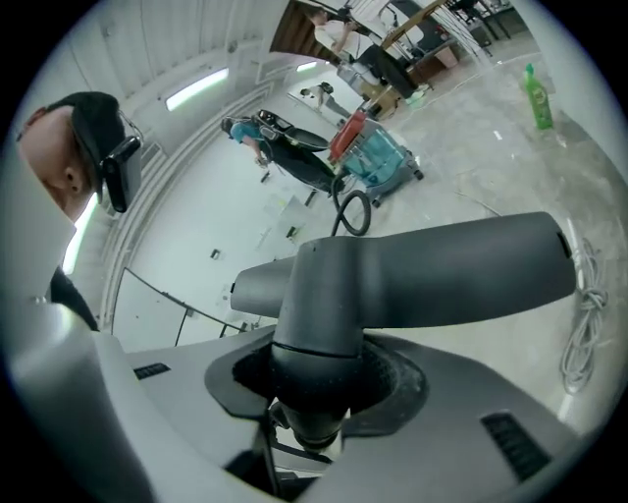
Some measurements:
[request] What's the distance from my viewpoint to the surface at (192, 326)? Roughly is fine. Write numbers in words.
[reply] Two hundred sixteen centimetres.
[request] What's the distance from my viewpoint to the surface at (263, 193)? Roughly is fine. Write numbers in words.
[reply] Two hundred seventy-five centimetres.
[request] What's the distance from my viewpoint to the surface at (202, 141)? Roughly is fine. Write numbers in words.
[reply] Two hundred four centimetres.
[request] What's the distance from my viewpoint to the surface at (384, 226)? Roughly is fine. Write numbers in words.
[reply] Seventy centimetres.
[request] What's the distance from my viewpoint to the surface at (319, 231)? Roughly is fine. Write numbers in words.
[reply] One hundred sixty-five centimetres.
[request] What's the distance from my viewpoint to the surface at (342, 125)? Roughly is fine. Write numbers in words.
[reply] Sixty-one centimetres.
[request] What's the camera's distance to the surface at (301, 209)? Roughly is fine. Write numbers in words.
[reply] Two hundred thirty-five centimetres.
